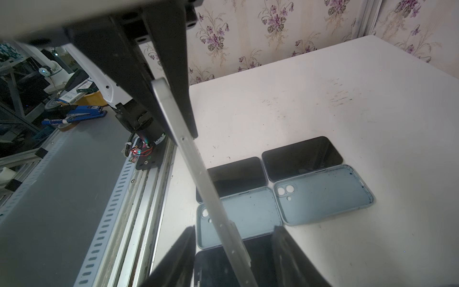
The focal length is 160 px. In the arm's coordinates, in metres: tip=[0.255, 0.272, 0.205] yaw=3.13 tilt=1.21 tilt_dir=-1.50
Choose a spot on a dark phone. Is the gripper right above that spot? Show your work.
Dark phone: at (308, 156)
Where the gripper would land: (230, 234)
Error right in the picture ≈ 0.120 m
Error up in the picture ≈ 0.175 m
Picture right, in the arm's axes = (cos(yaw), sin(yaw)) = (cos(3.13), sin(3.13)) = (-1.000, 0.012)
Picture up, in the arm's axes = (-sin(yaw), cos(yaw)) = (-0.012, -1.000)
Move = error right × picture right + error up × picture up = 0.120 × (-1.000, 0.012) + 0.175 × (-0.012, -1.000) = (-0.122, -0.174) m
Goal = tip + move = (0.255, 0.272) + (-0.122, -0.174) = (0.133, 0.098) m
Distance to move = √((-0.122)² + (-0.174)²) = 0.213 m
Lined up (within 0.02 m)? 0.213 ≥ 0.02, so no
